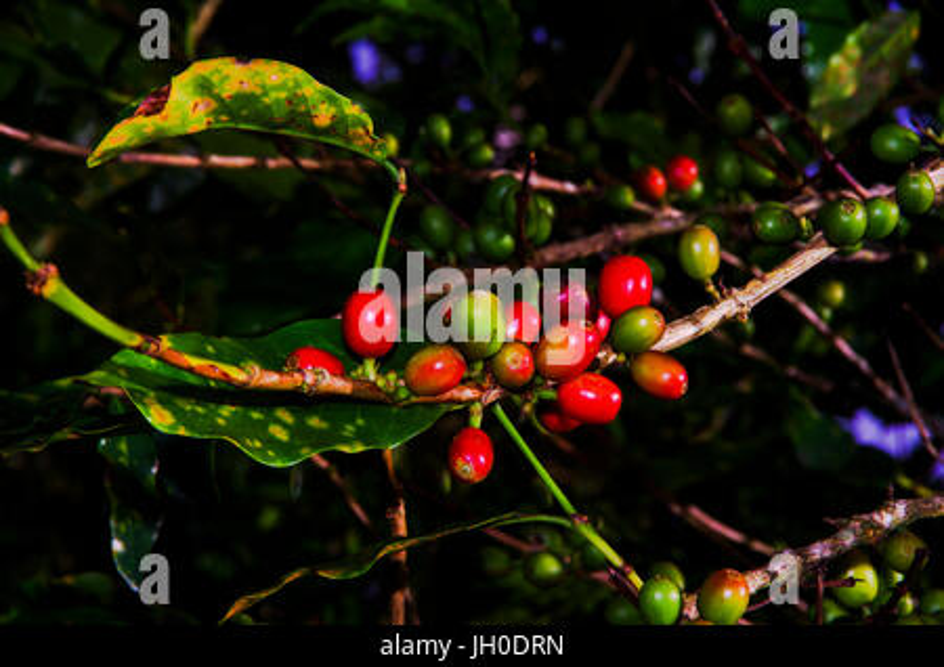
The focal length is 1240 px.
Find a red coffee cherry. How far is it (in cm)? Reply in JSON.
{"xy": [370, 324], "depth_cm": 28.1}
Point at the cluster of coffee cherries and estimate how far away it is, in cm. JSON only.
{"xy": [521, 353], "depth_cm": 26.8}
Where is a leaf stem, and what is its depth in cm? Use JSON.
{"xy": [567, 502], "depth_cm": 28.7}
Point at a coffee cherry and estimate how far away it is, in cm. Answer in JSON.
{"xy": [479, 324], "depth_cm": 26.4}
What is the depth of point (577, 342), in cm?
26.7
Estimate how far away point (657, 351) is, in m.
0.280
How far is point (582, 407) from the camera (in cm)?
27.3
